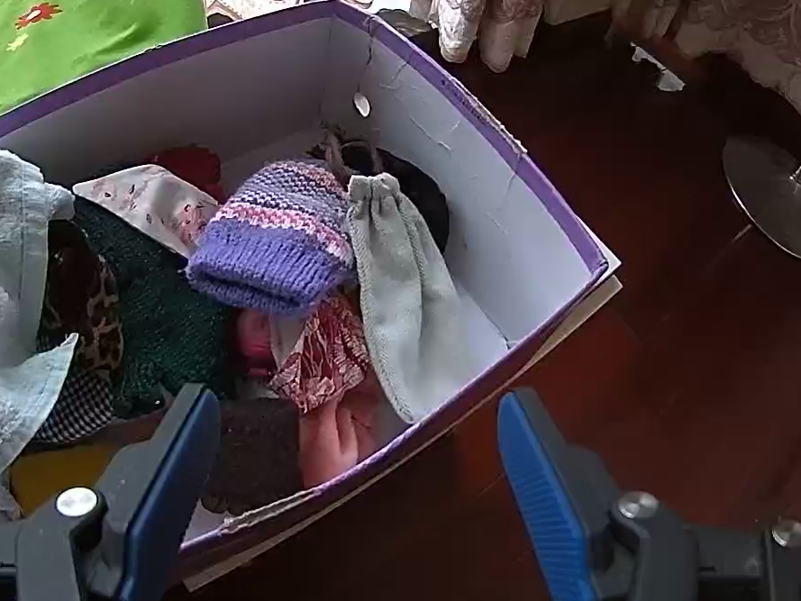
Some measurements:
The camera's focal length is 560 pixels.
What's the overall length of the pink patterned cloth at pixel column 329, row 360? Reply in plain English.
That's around 0.052m.
How far away from the viewer does the box sit? Reply in plain English.
Around 0.360m.
